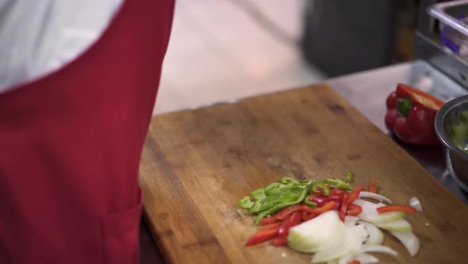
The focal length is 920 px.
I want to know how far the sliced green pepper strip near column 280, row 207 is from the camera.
1.110 m
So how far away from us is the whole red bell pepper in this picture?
1.244 m
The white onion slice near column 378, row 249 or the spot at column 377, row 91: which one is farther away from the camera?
the spot at column 377, row 91
